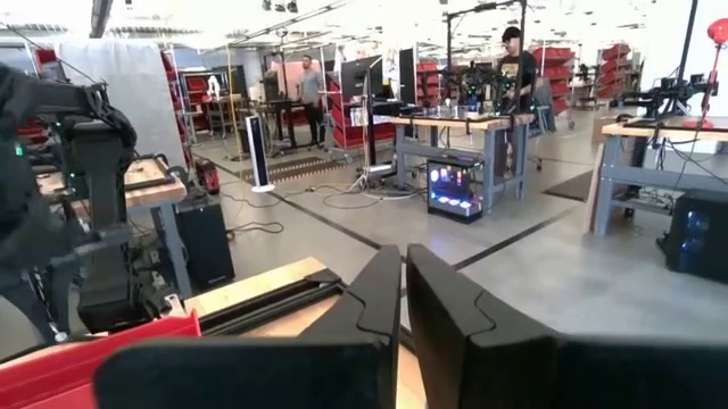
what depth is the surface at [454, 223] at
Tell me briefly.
About 3.17 m.
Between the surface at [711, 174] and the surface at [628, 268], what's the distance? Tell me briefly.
Roughly 0.79 m.
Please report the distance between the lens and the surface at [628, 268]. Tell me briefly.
Estimated at 2.33 m.
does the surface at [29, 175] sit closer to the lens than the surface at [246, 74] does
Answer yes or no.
Yes
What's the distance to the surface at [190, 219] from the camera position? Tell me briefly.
Around 2.28 m.
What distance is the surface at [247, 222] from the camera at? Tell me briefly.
Its depth is about 3.55 m.
